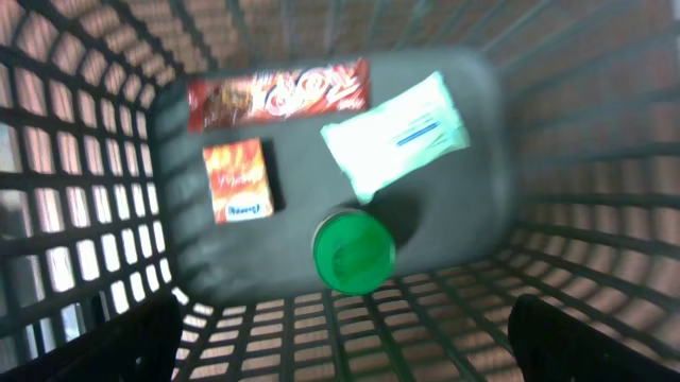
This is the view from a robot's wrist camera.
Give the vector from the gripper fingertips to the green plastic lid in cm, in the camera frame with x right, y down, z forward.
(1.0, 1.1, 18.0)
